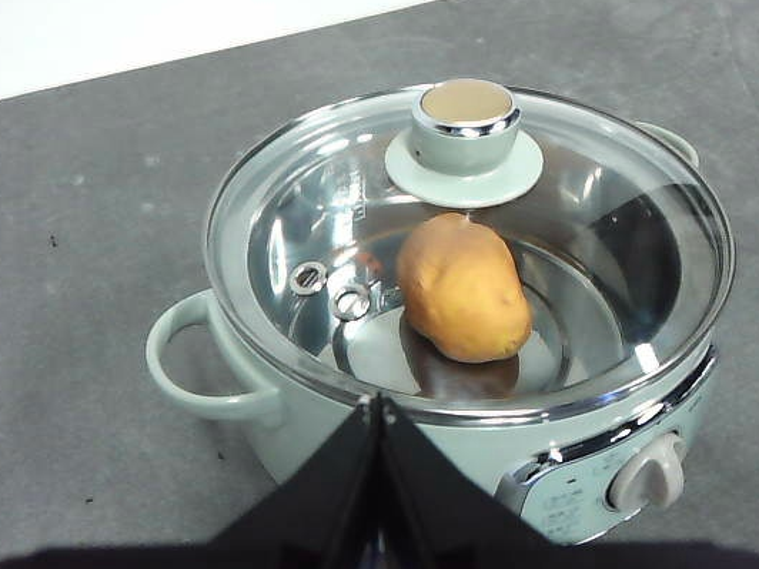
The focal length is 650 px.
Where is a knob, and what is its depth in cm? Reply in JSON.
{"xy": [649, 479], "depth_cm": 26.9}
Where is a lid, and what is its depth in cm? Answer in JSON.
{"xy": [615, 231], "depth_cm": 36.5}
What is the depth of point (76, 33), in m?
0.686
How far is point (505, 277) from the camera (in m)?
0.323
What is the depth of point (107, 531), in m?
0.350
